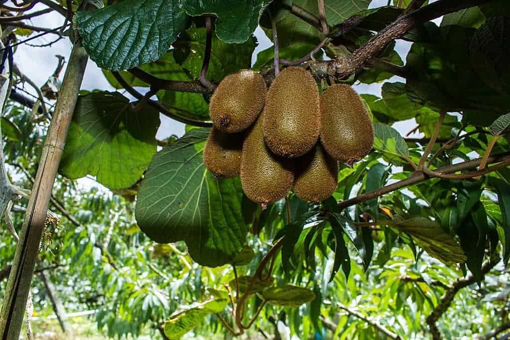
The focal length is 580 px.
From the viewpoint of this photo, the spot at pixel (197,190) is 60 cm away.
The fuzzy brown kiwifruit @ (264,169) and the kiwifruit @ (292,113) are 5 cm apart.
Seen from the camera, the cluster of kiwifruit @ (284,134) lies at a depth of 38 cm.
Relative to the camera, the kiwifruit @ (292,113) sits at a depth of 39 cm.
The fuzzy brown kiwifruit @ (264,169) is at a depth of 41 cm.
